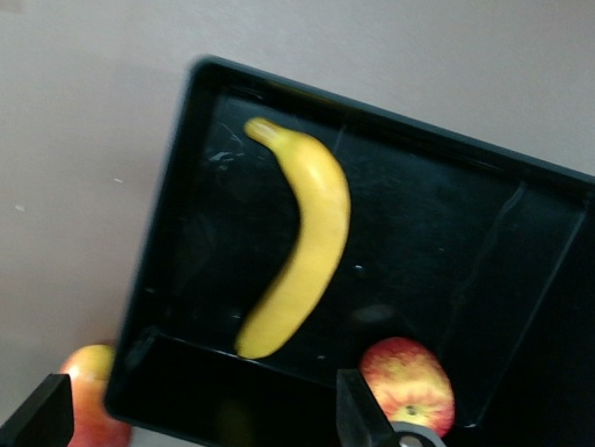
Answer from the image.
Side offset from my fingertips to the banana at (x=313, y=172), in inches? right: 2.6
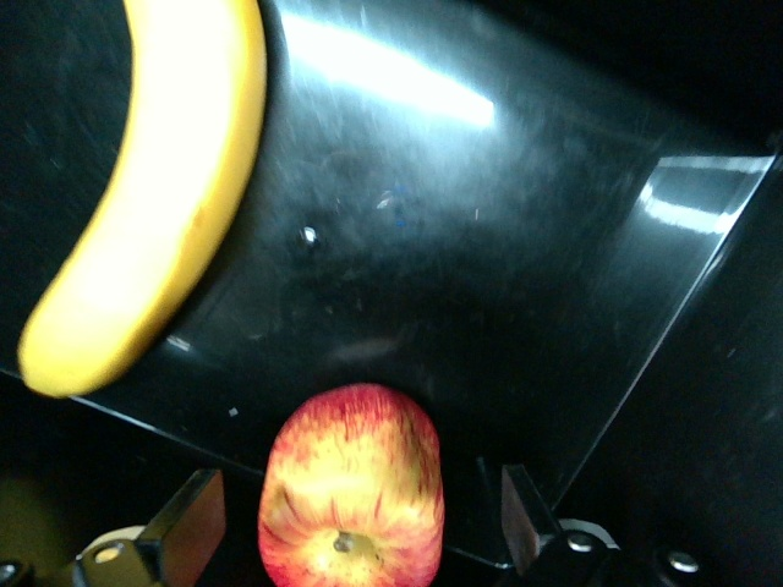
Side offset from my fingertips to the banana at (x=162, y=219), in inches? left: 2.5
